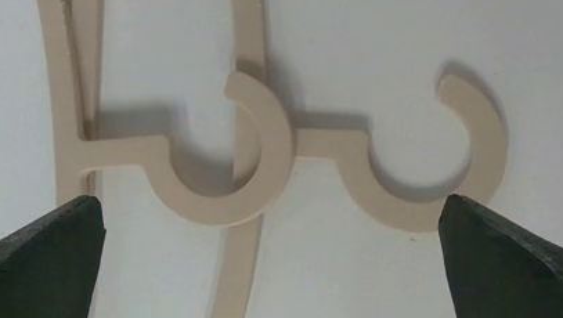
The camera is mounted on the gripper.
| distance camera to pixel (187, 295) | 31.2 cm |
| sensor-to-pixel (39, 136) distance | 33.0 cm |
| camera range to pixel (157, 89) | 31.5 cm |
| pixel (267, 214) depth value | 30.2 cm |
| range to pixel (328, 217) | 29.5 cm |
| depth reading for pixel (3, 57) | 33.6 cm |
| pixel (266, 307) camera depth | 30.3 cm |
